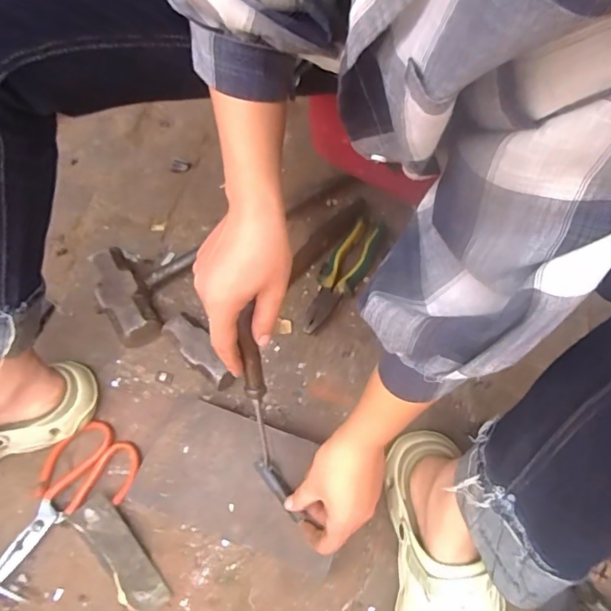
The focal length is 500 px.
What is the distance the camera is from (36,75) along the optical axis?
356 millimetres

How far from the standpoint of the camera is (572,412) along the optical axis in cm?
31.0

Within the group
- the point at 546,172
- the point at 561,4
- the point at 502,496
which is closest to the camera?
the point at 561,4

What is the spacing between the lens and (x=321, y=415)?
2.062ft

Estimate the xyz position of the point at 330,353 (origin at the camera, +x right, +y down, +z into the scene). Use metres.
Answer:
(0.034, 0.061, 0.655)

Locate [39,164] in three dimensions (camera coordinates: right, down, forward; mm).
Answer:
(-220, -119, 430)

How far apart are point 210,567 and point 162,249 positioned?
0.404 metres

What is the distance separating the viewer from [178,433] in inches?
22.15

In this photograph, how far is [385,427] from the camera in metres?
0.422

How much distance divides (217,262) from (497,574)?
0.328m

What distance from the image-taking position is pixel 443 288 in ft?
1.081

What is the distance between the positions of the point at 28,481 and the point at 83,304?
222mm

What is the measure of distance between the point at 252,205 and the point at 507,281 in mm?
203

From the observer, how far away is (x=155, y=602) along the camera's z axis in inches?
21.77

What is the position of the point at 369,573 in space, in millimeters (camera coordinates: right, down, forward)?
(70, 285, 556)

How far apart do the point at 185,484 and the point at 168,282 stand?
10.64 inches

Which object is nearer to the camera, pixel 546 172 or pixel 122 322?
pixel 546 172

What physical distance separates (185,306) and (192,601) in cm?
33.6

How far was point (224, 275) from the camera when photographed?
1.322 feet

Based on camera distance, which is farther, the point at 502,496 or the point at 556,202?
the point at 502,496

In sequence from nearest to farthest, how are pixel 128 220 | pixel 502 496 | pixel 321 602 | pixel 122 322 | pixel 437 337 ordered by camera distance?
pixel 437 337, pixel 502 496, pixel 321 602, pixel 122 322, pixel 128 220

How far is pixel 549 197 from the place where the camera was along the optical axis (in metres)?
0.243

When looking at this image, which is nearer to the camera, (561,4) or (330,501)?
(561,4)
